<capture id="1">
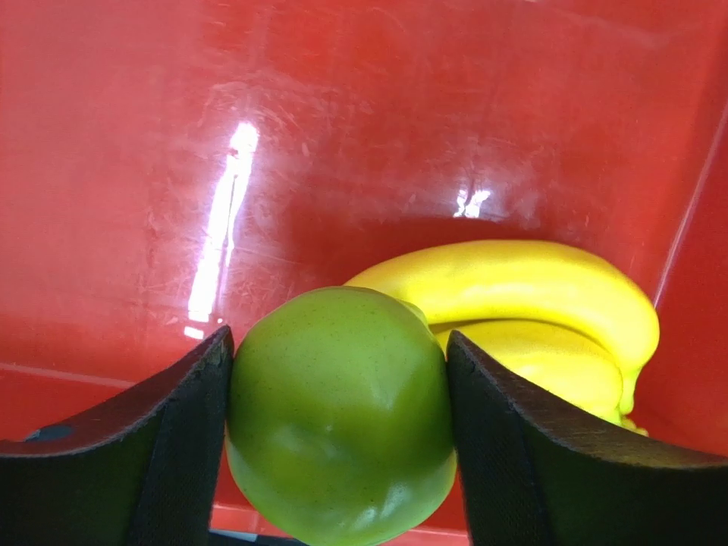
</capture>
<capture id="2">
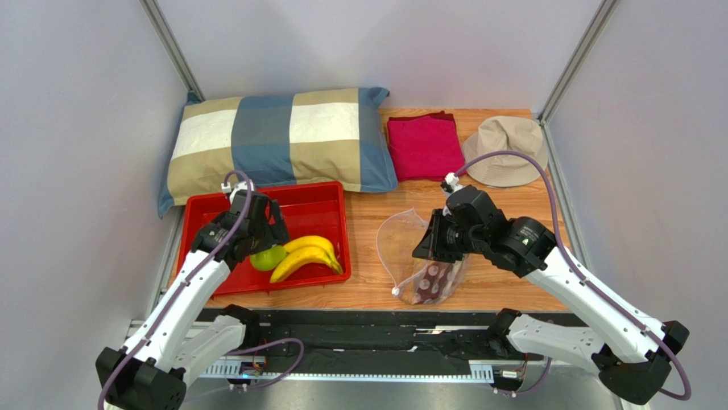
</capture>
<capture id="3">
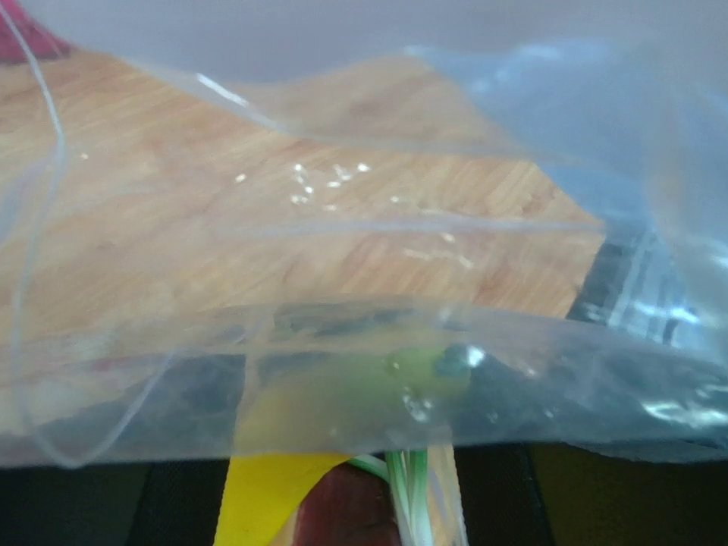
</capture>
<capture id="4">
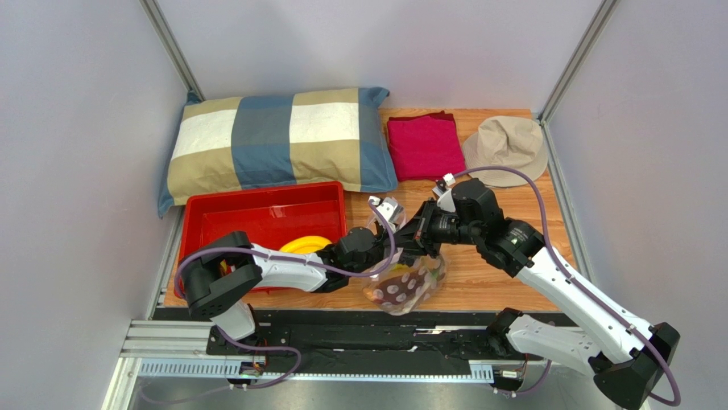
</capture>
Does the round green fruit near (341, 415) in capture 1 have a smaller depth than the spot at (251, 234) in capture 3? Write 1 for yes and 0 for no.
1

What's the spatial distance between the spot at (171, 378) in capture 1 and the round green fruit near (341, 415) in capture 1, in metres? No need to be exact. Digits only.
0.04

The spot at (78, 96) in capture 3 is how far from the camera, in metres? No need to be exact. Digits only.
0.30

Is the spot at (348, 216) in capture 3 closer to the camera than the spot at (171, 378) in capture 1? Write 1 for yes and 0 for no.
0

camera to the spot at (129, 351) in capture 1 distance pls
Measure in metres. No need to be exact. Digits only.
0.26

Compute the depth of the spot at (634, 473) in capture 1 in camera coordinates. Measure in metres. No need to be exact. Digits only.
0.05

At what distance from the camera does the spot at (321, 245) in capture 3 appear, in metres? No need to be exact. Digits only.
0.25

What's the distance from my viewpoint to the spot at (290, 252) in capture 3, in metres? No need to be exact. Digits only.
0.25

